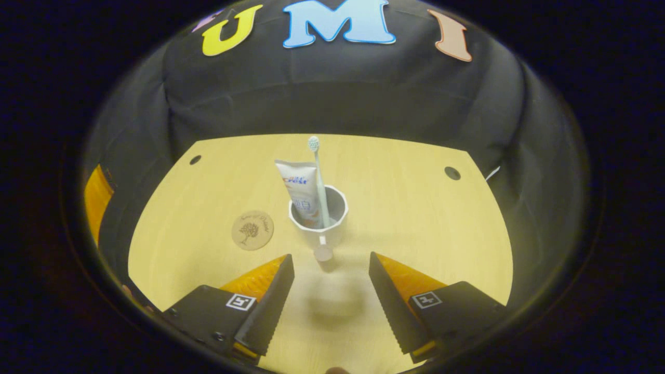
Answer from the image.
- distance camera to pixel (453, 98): 37 centimeters
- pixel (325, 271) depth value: 24 centimeters
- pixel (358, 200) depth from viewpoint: 33 centimeters
